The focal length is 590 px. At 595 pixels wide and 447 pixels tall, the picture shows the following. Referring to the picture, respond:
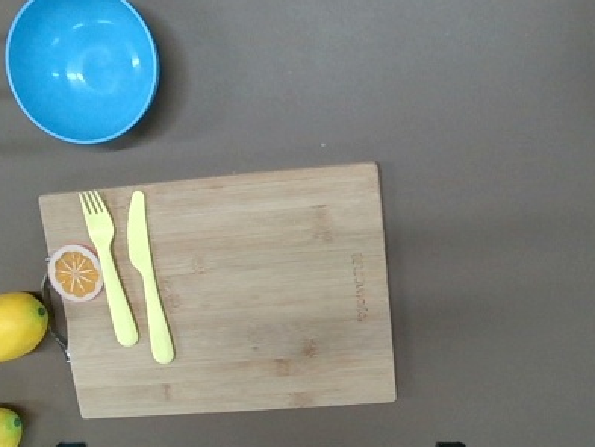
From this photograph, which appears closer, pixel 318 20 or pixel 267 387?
pixel 318 20

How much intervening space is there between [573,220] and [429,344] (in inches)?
7.08

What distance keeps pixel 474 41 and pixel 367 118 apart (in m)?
0.12

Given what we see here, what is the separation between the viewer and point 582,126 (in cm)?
52.9

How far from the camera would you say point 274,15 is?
1.755 ft

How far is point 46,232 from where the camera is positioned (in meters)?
0.58

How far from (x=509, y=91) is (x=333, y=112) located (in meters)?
0.16

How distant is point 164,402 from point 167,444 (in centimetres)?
5.6

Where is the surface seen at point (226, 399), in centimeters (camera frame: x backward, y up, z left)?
(-59.7, -18.0, 7.3)

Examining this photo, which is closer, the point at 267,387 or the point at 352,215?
the point at 352,215

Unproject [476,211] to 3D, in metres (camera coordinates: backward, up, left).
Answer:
(-0.551, 0.011, -0.168)

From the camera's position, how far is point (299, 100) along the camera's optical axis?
547 millimetres

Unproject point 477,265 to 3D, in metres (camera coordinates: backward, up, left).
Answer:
(-0.561, -0.041, -0.173)

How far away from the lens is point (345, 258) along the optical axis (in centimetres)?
56.1

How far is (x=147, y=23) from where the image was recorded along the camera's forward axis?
54.6cm

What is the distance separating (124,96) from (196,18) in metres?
0.10

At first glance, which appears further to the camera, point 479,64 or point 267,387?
point 267,387

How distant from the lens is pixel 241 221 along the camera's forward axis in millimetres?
563

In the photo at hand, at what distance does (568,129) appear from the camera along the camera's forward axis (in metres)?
0.53

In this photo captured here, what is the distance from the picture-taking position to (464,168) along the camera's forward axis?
545mm

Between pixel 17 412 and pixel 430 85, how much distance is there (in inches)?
21.59
